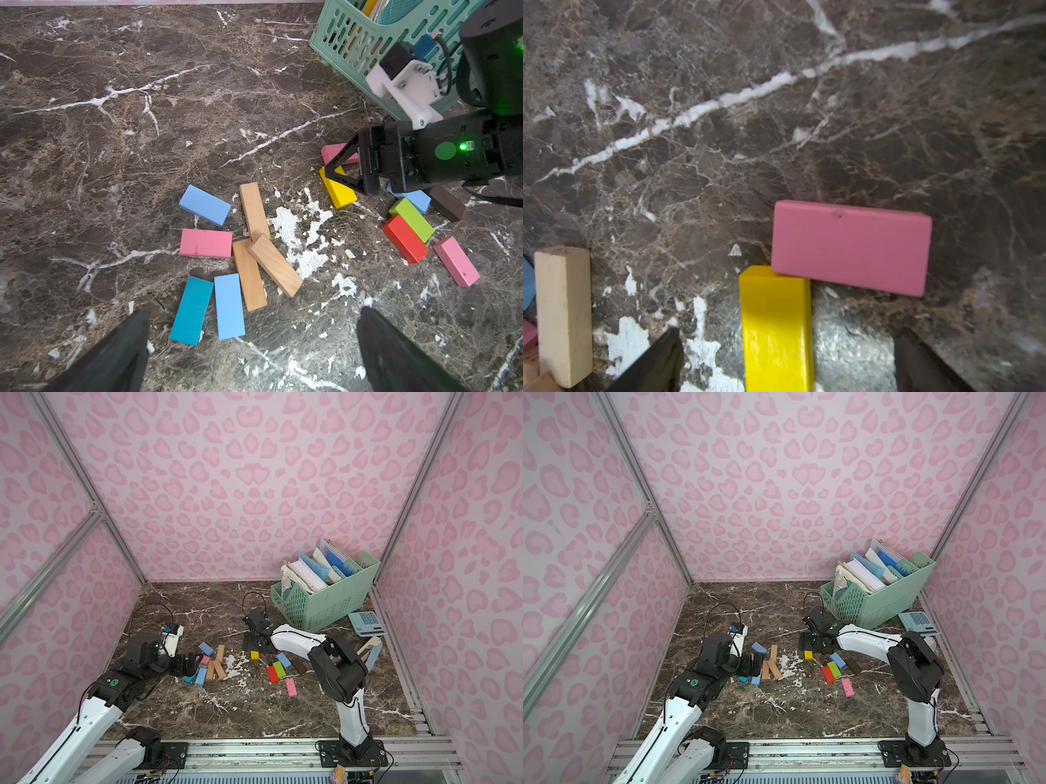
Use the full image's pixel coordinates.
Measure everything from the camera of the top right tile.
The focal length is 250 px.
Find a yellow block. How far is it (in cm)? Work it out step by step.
Location: (778, 344)
Edge pixels: (743, 345), (812, 341)
Apparent size = √((812 − 743)² + (345 − 341)²) = 69 px
Actual size ≈ 3.2 cm
Depth = focal length × actual size ÷ apparent size = 250 × 3.2 ÷ 69 = 11.6 cm
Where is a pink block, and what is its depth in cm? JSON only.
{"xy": [851, 248], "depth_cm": 9.8}
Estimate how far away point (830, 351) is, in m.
0.12
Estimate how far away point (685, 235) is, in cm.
13.5
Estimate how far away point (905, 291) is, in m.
0.09
